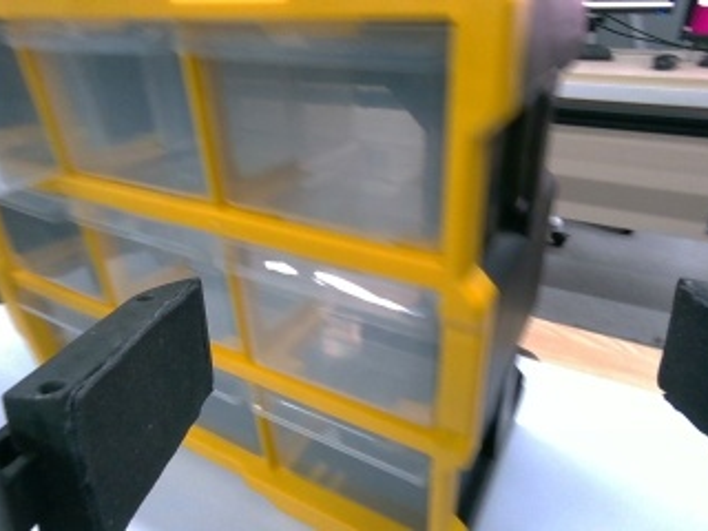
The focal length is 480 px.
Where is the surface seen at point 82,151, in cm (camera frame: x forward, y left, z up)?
(28.1, 15.1, 6.4)

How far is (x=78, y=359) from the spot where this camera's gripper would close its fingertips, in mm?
70

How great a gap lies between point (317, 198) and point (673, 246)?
7.271 feet

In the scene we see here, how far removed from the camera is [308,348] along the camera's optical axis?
250mm

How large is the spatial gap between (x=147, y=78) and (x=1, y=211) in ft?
0.700

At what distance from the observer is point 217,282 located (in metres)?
0.264

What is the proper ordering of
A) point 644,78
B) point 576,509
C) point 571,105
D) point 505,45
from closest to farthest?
point 505,45 → point 576,509 → point 571,105 → point 644,78

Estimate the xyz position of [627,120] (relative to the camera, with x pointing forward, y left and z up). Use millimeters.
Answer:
(891, -531, 282)

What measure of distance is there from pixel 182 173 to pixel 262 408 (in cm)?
13.7

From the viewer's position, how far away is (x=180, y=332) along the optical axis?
8.6 cm

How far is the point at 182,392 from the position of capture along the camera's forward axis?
0.086m

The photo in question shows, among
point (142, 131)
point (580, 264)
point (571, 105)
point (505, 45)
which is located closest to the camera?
point (505, 45)

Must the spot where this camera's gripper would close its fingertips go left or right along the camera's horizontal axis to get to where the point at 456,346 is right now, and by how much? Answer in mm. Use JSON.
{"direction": "right", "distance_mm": 24}

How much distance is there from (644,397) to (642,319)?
53.03 inches

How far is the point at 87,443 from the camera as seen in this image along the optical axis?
62 mm

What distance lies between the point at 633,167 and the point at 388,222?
1.263 meters

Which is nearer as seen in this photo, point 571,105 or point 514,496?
point 514,496

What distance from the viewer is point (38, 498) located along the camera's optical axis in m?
0.063

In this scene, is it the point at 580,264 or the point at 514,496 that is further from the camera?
the point at 580,264

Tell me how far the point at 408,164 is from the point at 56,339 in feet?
1.278

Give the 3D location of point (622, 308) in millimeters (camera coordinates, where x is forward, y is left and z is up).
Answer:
(1584, -926, -149)

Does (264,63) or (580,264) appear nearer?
(264,63)

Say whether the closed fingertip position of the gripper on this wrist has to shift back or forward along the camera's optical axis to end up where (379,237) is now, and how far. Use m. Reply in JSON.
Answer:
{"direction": "forward", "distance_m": 0.086}

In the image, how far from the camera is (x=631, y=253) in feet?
6.290

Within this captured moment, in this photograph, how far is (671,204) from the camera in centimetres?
119.6

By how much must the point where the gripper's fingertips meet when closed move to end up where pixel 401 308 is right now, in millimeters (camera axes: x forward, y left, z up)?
(90, -3, -12)

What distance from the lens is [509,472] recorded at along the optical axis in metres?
0.337
